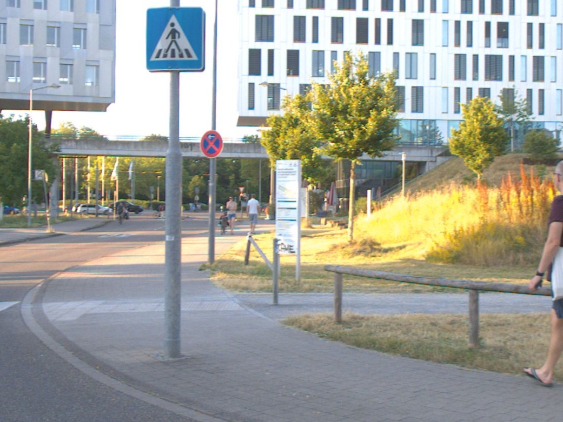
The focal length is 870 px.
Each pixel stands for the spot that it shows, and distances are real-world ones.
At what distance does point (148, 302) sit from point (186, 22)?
594 centimetres

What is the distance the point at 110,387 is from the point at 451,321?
4.97 metres

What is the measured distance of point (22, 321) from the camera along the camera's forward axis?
12.0 metres

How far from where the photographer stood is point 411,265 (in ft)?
67.1

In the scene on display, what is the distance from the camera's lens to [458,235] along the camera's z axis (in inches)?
809

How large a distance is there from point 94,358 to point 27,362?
0.65m

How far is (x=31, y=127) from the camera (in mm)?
65211

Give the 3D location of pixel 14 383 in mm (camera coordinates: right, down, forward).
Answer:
(-2336, 1435, 7756)

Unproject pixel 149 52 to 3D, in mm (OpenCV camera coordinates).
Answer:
(-1243, -1427, 8241)

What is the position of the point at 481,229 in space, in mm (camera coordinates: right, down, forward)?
(4726, 431, 20527)

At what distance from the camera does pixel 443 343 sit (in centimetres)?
896

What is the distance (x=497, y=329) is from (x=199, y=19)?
195 inches

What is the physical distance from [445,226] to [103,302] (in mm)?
10078

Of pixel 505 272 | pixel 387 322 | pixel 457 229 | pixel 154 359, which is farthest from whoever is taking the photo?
pixel 457 229

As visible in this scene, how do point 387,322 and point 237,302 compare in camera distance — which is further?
point 237,302

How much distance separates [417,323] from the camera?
35.4ft

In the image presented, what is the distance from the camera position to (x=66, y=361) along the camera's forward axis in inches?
349

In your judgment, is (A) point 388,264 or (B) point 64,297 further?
(A) point 388,264

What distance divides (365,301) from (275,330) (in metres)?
3.31

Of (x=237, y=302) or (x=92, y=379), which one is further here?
(x=237, y=302)

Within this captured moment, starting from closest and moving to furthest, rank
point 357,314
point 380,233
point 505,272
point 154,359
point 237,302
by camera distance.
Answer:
point 154,359, point 357,314, point 237,302, point 505,272, point 380,233

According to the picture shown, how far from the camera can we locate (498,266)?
757 inches

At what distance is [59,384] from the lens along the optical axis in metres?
7.67
